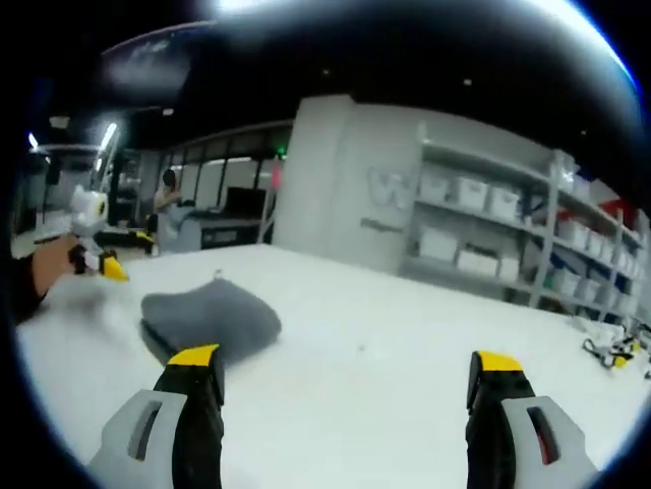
Depth-wise, which is further back, the spot at x=303, y=414 or the spot at x=397, y=162?
=> That's the spot at x=397, y=162.
Tell me how far into the scene the towel located at x=209, y=316 sits, measured from the camera.
=> About 0.24 m from the camera.
What's the depth of the spot at x=433, y=276 in this frame?
=> Depth: 2.34 m.
I'd like to know which is nearer the camera: the spot at x=353, y=129 or the spot at x=433, y=292.
=> I'd say the spot at x=433, y=292.
Camera-to-spot at x=424, y=164 range?
=> About 2.23 m.
